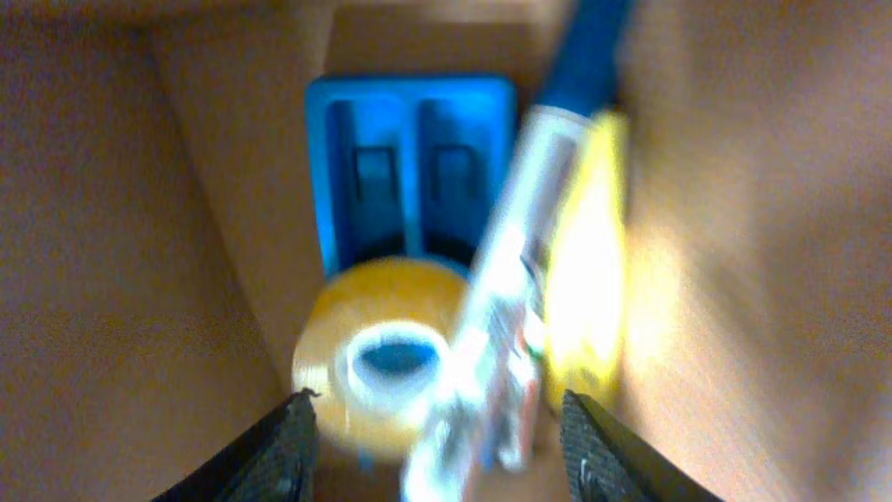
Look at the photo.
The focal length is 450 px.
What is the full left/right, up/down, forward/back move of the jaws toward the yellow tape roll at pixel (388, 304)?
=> It needs 0.5 inches to the left, 0.4 inches up and 1.1 inches forward.
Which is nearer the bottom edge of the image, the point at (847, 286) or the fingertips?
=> The fingertips are closer to the bottom edge than the point at (847, 286).
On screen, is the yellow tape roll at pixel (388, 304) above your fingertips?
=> Yes.
